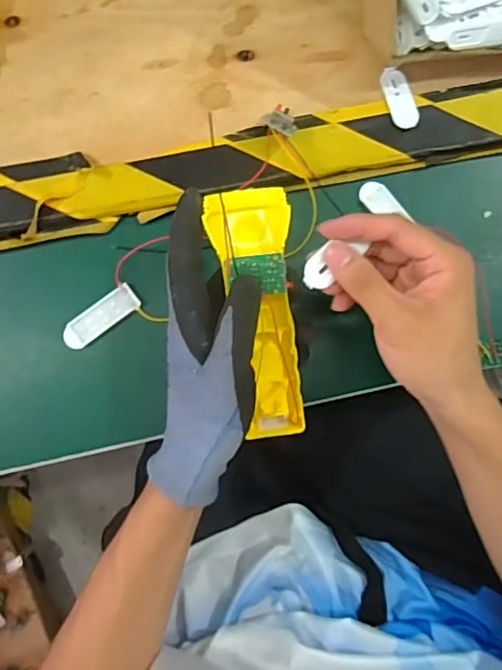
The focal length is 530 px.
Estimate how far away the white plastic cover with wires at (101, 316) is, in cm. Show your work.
Opposite edges: (65, 344), (134, 293)
Physical size: about 6.3 cm
Apparent size = sqrt((134 - 65)^2 + (344 - 293)^2) = 86 px
Distance = focal length * physical size / apparent size = 530 * 6.3 / 86 = 38.8 cm
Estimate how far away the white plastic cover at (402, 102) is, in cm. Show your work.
Opposite edges: (389, 67), (410, 130)
Physical size: about 5.0 cm
Apparent size = sqrt((410 - 389)^2 + (130 - 67)^2) = 66 px
Distance = focal length * physical size / apparent size = 530 * 5.0 / 66 = 40.2 cm
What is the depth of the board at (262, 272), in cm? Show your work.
Opposite edges: (227, 275), (286, 275)
Physical size: about 3.6 cm
Apparent size = 286 - 227 = 59 px
Distance = focal length * physical size / apparent size = 530 * 3.6 / 59 = 32.3 cm
